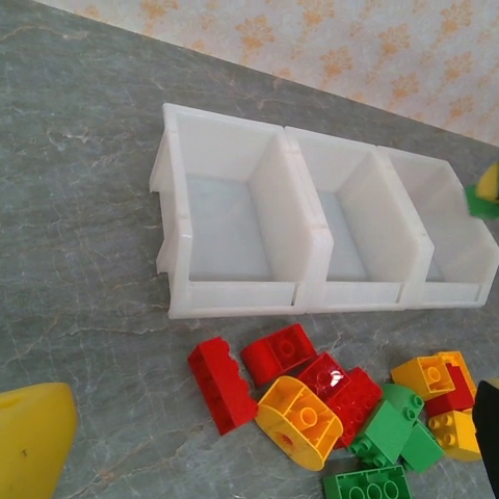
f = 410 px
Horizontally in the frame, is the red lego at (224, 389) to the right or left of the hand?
left
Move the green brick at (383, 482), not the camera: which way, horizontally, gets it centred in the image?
left
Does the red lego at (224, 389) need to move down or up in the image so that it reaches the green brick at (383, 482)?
down
